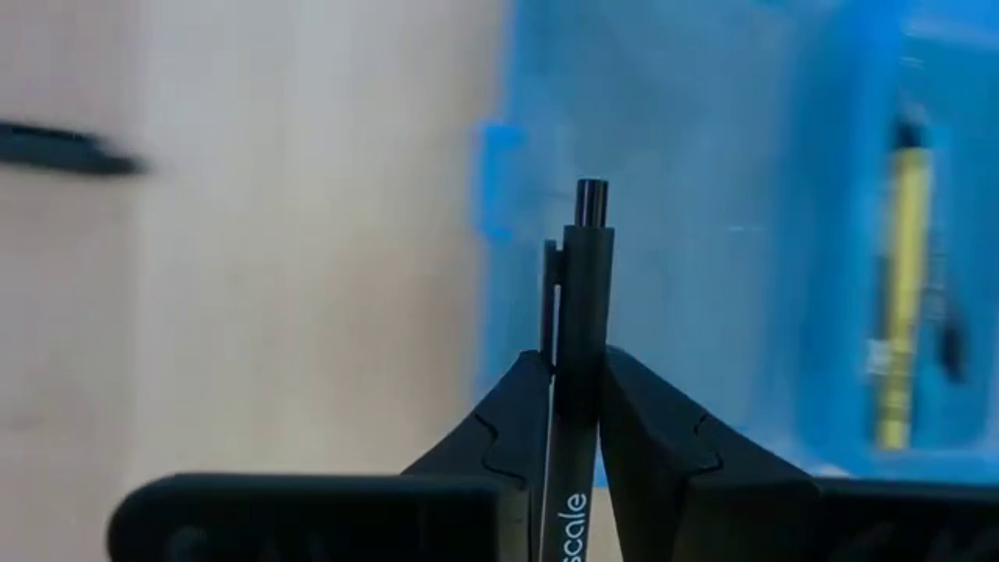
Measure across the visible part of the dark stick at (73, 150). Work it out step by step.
Real size ~ 1.3 cm
Edge pixels: (70, 171), (76, 131)
Size in pixels = sqrt((76 - 70)**2 + (171 - 131)**2) = 40 px
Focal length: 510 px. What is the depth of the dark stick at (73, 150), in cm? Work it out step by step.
Depth = focal length * real size / size in pixels = 510 * 1.3 / 40 = 16.6 cm
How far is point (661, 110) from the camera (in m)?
0.211
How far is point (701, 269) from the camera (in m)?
0.217
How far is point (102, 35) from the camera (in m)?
0.164
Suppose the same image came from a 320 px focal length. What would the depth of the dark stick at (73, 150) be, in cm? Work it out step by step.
Depth = focal length * real size / size in pixels = 320 * 1.3 / 40 = 10.4 cm
